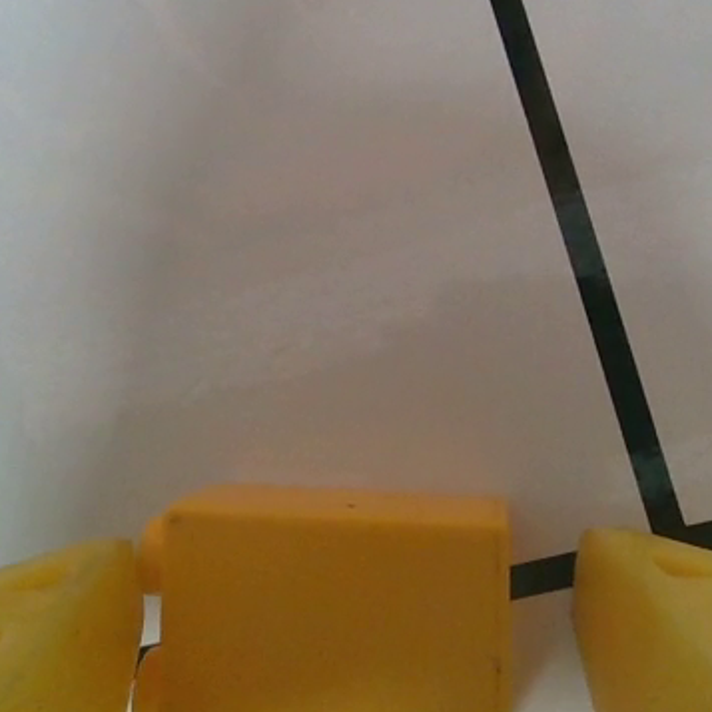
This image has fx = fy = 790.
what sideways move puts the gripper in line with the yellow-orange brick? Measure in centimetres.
0.2 cm to the left
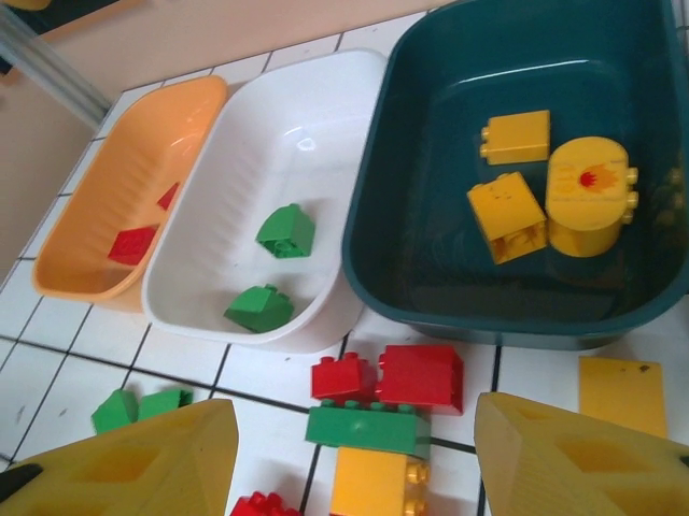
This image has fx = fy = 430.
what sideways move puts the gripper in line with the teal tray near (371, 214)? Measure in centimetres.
1.4 cm to the right
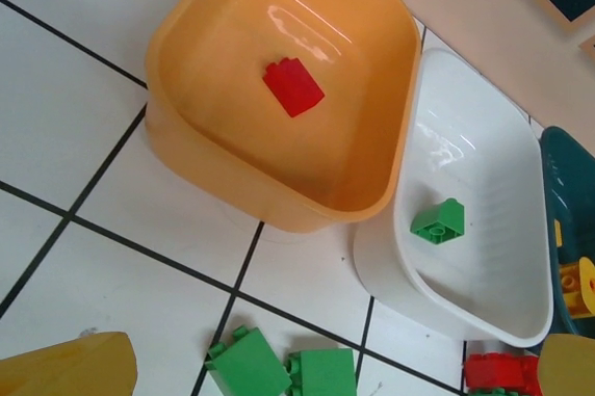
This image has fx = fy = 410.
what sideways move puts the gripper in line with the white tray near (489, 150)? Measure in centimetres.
16.4 cm to the right
